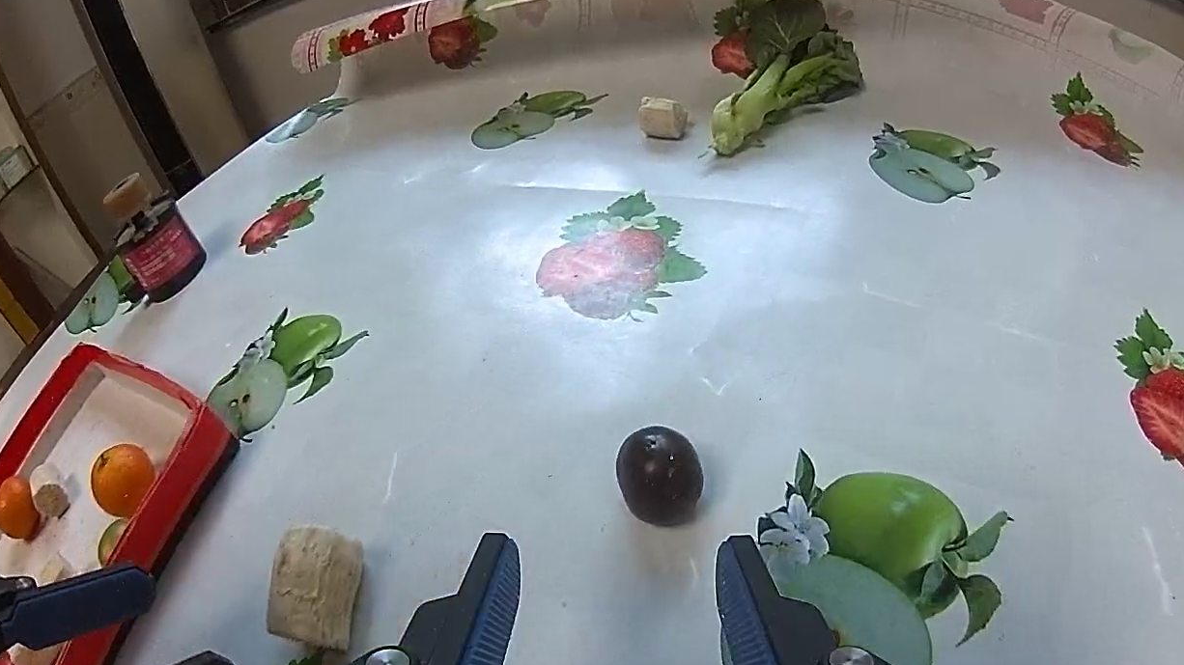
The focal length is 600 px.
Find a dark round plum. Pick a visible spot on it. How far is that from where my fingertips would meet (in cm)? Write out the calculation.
Where the fingertips would meet: at (618, 561), depth ≈ 12.9 cm
Dark round plum: at (661, 474), depth ≈ 16.3 cm
Forward = object depth − fingertip depth = 16.3 − 12.9 = 3.4 cm
Right of the fingertips ≈ 1.2 cm
Down from the fingertips ≈ -1.5 cm
Straight-line distance = √(forward² + right² + down²) = √(3.4² + 1.2² + (-1.5)²) = 3.9 cm
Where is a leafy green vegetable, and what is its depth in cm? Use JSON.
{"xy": [777, 70], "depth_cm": 31.6}
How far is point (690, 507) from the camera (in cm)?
16.9
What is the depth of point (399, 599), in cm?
17.3
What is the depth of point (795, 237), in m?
0.253
